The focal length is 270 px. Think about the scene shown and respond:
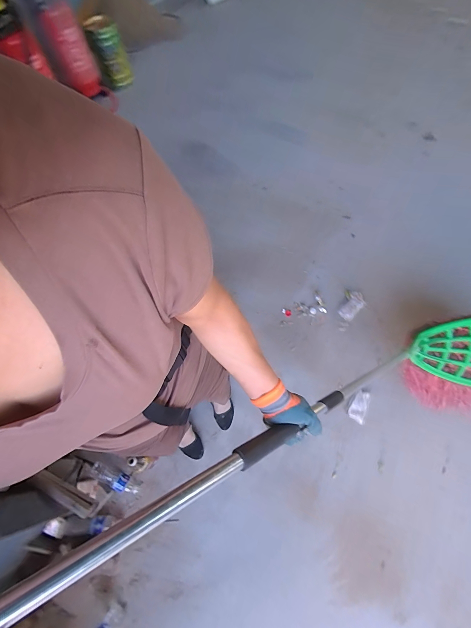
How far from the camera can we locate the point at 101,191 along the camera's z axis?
148 millimetres

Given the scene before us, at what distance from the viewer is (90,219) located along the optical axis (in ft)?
0.51

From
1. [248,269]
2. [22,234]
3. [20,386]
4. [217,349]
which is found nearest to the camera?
[22,234]

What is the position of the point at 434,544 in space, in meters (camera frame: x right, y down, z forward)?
(0.785, 0.913, 1.079)

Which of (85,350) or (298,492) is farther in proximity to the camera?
(298,492)

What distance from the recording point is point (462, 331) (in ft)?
3.48

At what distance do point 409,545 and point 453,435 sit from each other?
0.53 m

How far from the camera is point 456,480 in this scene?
3.947 feet

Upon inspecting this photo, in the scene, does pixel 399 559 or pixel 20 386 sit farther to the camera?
pixel 399 559

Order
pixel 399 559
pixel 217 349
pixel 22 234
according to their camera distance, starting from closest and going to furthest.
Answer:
pixel 22 234, pixel 217 349, pixel 399 559

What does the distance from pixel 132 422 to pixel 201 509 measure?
3.329ft

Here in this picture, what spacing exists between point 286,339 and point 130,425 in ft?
3.95

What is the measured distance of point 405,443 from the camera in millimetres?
1257

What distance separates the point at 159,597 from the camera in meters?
1.02

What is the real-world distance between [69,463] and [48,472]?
84 mm

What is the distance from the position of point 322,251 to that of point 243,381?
151.8 centimetres

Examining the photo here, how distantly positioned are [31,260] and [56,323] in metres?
0.05

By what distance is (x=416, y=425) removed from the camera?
1289mm

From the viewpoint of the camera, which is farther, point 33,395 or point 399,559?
point 399,559

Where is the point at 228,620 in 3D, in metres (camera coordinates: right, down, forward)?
(-0.025, 1.129, 0.998)

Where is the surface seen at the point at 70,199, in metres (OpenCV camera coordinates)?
(-0.088, -0.062, 0.144)

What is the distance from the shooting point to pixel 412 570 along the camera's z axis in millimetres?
1029

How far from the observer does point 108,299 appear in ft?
0.62
